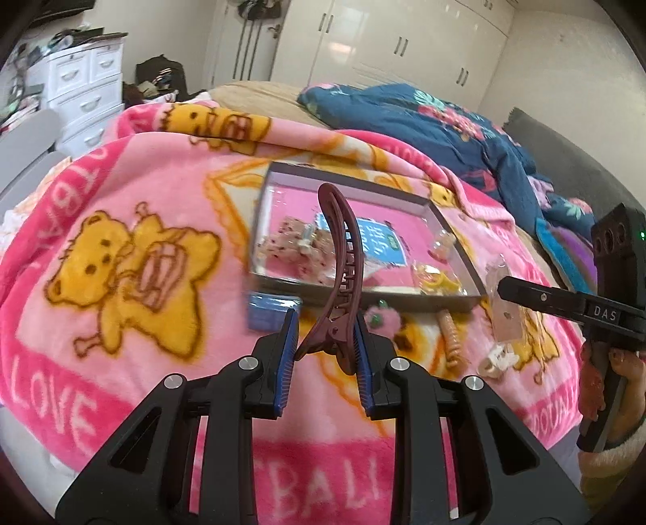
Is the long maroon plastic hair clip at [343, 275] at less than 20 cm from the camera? Yes.
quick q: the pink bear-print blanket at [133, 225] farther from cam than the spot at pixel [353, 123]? No.
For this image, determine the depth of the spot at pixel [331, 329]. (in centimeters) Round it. It's about 10 cm away.
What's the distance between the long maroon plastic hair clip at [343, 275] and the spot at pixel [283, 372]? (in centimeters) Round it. It's about 6 cm.
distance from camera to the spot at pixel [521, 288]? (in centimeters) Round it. The spot at pixel [521, 288] sits about 14 cm away.
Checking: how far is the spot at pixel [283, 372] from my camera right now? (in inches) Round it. Approximately 3 in.
